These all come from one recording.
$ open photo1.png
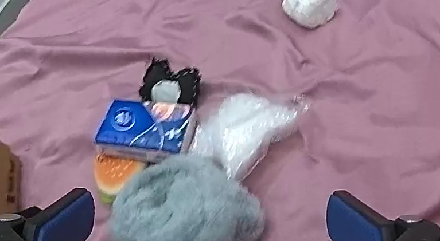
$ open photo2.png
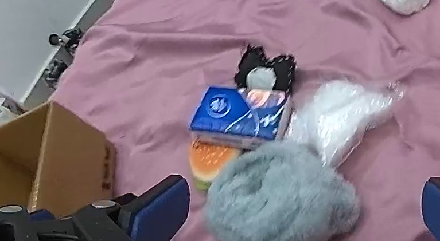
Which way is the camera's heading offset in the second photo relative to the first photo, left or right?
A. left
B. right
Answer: A
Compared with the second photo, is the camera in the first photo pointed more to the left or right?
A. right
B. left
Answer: A
